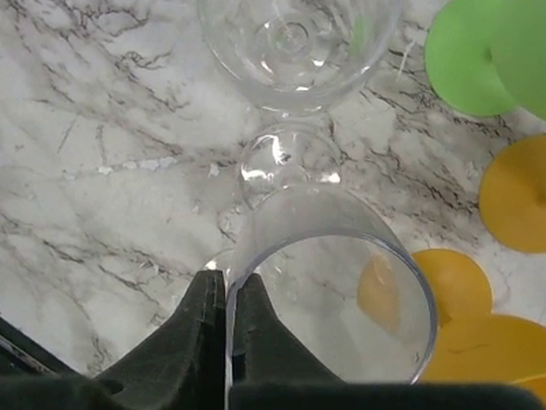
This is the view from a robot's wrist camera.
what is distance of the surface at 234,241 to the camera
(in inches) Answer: 13.8 inches
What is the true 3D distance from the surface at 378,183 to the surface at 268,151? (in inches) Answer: 2.9 inches
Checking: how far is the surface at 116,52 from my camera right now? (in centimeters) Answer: 32.9 centimeters
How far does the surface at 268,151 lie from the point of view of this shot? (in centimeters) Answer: 33.8 centimeters
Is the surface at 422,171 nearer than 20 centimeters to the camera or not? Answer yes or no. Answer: No
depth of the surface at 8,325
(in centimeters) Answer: 36.8 centimeters
